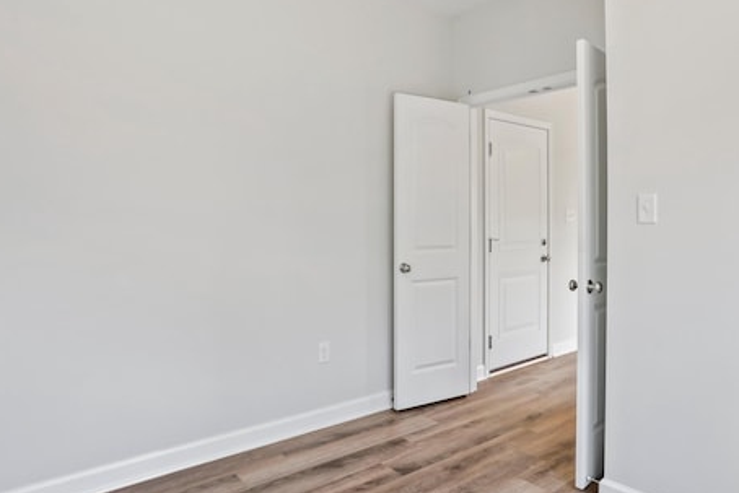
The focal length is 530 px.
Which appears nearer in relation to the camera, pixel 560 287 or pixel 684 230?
pixel 684 230

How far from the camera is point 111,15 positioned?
2392 mm

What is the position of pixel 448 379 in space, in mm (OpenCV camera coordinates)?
(541, 898, 3589)

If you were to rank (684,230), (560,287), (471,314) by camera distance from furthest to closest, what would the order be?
(560,287) → (471,314) → (684,230)

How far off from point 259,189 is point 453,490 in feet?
5.80

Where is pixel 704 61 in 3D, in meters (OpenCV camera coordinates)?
(1.25, -0.69, 1.87)

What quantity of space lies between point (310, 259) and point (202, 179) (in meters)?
0.76

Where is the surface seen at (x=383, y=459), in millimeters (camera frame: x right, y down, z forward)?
(75, 1073, 2714)

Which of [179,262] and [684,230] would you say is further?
[179,262]

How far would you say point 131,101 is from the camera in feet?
8.06

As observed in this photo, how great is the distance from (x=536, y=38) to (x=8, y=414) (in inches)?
130

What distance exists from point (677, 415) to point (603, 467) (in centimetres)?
61

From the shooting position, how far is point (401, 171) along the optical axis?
3.33 metres

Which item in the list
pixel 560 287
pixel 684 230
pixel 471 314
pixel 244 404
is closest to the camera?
pixel 684 230

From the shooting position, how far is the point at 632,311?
2.13 metres

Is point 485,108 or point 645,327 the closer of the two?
point 645,327

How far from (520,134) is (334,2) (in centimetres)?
198

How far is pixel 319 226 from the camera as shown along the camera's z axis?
3.11 metres

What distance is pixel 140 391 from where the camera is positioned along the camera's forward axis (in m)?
2.55

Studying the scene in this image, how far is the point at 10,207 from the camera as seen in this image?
2.20m

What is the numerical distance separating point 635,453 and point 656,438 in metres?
0.12

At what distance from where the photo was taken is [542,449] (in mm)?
2777

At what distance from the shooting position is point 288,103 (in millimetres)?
2958
